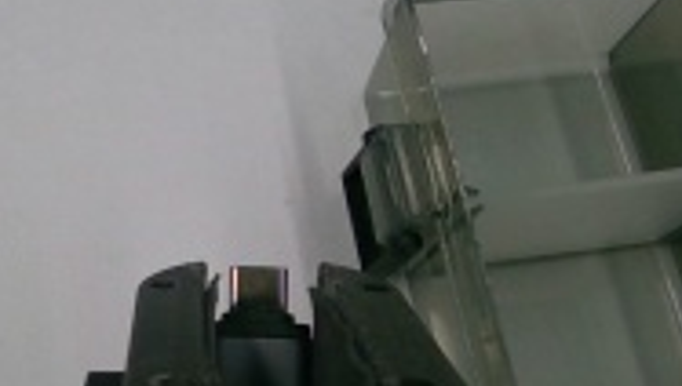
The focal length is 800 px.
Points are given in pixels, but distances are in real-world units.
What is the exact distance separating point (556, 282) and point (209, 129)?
0.088 meters

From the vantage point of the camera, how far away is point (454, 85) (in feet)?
0.682

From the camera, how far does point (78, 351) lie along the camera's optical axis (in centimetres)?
16.5

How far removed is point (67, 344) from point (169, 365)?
0.102m

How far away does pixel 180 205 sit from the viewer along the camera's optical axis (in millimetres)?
184

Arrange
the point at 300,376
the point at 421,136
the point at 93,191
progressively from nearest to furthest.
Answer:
the point at 300,376 < the point at 421,136 < the point at 93,191

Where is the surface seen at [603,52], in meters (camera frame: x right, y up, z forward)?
(0.062, 0.033, 0.213)

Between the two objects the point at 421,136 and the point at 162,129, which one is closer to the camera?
the point at 421,136

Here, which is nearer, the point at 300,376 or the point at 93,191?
the point at 300,376

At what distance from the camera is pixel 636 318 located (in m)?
0.194

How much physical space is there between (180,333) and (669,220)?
13.5cm

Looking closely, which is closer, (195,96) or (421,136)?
(421,136)

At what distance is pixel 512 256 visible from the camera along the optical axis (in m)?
0.189

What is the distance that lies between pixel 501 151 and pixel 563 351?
0.050m

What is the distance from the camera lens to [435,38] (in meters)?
0.186

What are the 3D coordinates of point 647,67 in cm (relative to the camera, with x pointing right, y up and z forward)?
(6.8, 2.8, 20.2)

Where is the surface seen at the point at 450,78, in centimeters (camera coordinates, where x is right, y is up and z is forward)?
(2.5, 2.7, 20.5)

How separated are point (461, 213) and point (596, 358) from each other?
61mm

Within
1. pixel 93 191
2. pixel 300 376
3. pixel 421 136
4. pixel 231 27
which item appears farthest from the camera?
pixel 231 27

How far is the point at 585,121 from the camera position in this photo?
0.695 ft

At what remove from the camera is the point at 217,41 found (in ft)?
0.670

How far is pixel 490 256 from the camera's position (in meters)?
0.186
